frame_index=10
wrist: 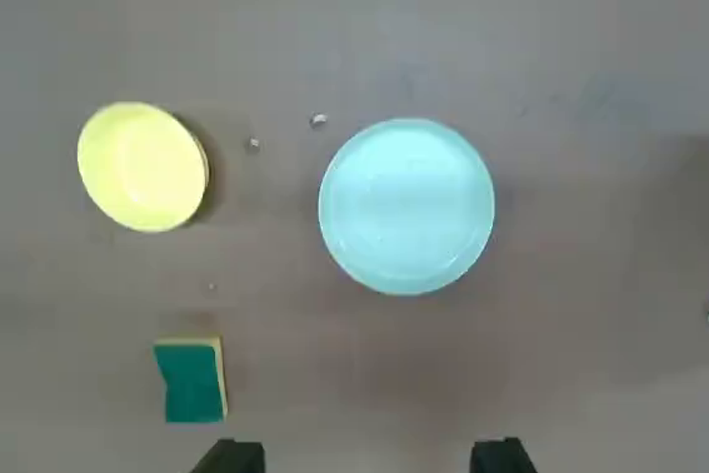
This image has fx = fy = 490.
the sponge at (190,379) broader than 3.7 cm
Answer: yes
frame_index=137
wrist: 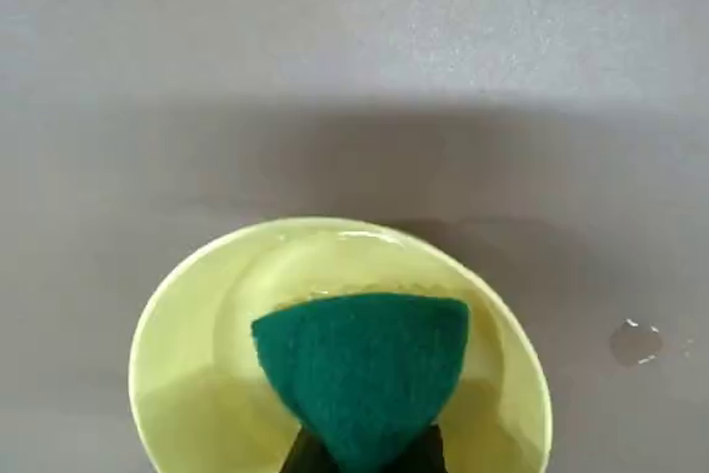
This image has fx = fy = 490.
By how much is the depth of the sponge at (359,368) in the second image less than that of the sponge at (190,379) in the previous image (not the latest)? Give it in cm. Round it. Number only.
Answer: 43
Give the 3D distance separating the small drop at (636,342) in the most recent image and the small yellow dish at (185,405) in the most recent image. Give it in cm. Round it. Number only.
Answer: 15
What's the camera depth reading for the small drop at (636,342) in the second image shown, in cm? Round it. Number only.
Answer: 16
